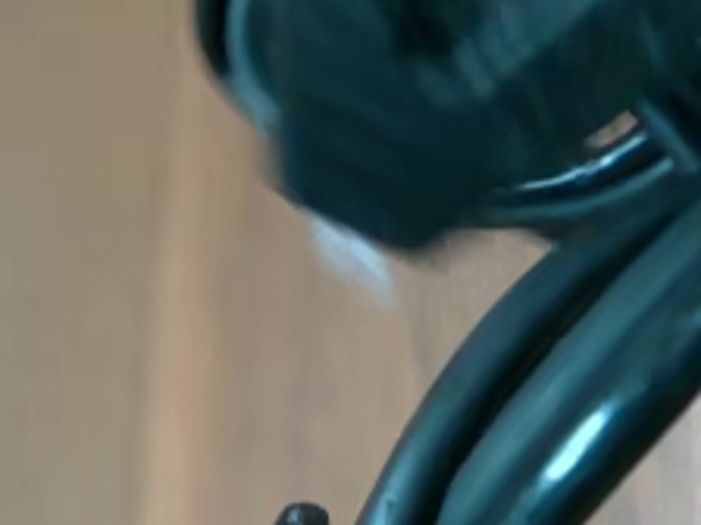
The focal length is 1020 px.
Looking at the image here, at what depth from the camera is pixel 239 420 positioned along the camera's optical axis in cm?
61.7

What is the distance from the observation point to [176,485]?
65.1 cm

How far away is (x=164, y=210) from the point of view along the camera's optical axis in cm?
73.2

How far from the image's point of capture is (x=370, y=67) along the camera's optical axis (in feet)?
0.219

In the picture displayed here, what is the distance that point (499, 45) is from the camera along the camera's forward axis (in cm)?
6.4

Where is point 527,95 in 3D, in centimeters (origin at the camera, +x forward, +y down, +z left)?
(6.5, -1.1, -1.1)

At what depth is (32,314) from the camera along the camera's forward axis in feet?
2.178

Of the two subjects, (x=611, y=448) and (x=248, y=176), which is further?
(x=248, y=176)

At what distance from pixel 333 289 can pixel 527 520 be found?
1.641 ft

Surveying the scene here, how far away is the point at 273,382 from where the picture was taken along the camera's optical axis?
599 millimetres

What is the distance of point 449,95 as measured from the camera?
0.066 meters

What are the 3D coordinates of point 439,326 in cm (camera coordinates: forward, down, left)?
(50.9, 3.1, -4.5)

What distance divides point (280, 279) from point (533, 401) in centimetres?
54.1

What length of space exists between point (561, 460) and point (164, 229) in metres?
0.668

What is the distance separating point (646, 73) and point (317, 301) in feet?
1.717

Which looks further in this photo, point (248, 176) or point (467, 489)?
point (248, 176)

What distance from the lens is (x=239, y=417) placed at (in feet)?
2.027

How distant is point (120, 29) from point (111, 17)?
0.037ft

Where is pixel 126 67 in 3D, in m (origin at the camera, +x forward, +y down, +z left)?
(0.751, -0.145, 0.163)

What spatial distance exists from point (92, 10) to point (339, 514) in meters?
0.418

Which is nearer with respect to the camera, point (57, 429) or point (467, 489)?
point (467, 489)
